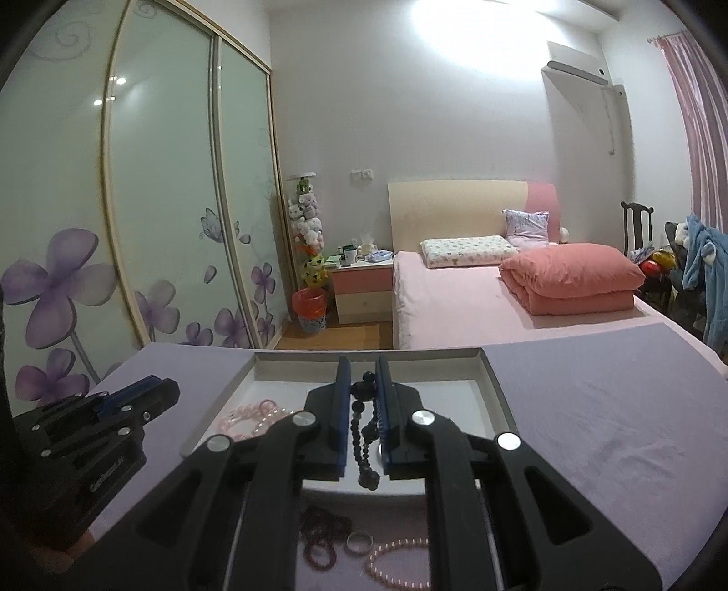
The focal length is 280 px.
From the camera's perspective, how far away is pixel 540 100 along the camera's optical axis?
5.280 ft

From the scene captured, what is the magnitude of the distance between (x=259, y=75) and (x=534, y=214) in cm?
248.5

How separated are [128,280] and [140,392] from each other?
0.898 m

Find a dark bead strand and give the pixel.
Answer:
[359, 436]

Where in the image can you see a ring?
(359, 542)

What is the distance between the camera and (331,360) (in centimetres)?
37.4

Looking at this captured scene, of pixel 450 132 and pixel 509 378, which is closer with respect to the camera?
pixel 509 378

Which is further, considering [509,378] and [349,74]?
[349,74]

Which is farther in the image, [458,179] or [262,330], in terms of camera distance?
[458,179]

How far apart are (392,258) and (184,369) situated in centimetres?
178.6

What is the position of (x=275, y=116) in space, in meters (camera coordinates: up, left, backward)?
(1.536, 0.739, -1.935)

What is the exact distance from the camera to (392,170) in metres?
2.025

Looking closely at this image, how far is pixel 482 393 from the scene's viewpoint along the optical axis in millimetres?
299

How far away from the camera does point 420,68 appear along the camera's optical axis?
1684mm

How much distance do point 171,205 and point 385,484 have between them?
4.254 ft

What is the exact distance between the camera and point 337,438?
7.1 centimetres

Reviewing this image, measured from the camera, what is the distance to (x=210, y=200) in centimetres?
127.2

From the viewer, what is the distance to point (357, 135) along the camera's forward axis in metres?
1.955

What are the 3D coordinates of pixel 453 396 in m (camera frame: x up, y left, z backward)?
(-0.120, -0.109, -0.309)
